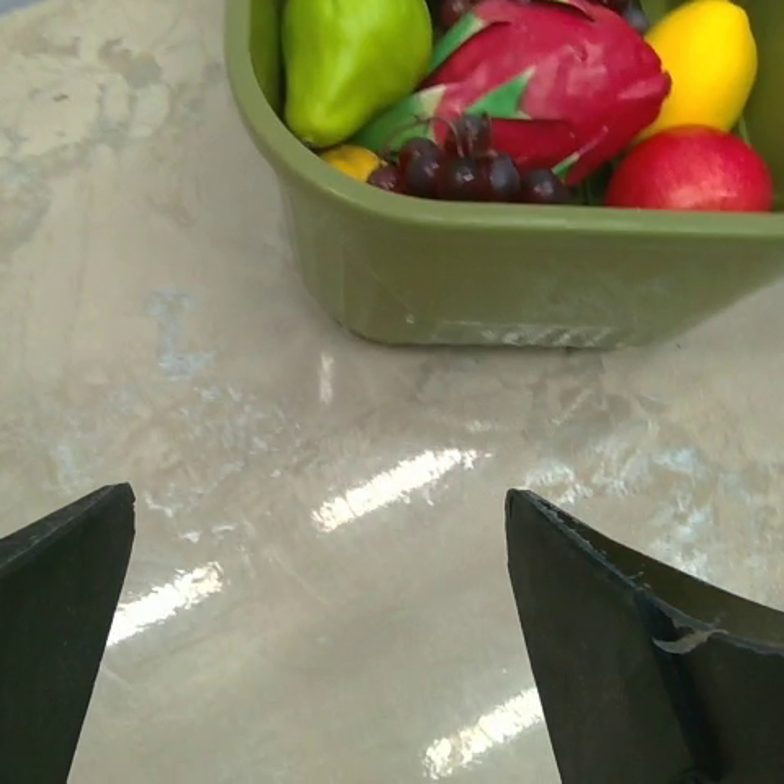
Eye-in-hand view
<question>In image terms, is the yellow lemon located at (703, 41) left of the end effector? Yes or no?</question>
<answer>No</answer>
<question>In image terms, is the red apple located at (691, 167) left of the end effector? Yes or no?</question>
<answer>No</answer>
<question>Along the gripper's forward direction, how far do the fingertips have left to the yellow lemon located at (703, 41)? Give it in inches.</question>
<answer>10.3 in</answer>
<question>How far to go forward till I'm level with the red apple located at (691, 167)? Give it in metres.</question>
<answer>0.192 m</answer>
